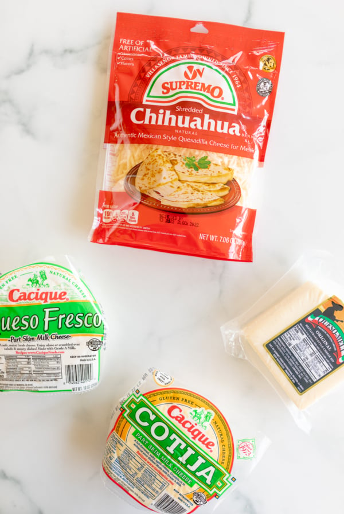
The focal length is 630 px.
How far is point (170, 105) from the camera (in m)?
0.613
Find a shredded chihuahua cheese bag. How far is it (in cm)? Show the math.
Pixel: (184, 135)
Edges: (167, 250), (202, 23)
Size in pixels = √((202 − 167)² + (250 − 23)²) = 230 px
Physical size ≈ 22.5 cm
Distance = focal length × physical size / size in pixels = 630 × 22.5 / 230 = 61.6 cm
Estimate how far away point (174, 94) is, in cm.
61.2
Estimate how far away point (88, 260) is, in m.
0.649
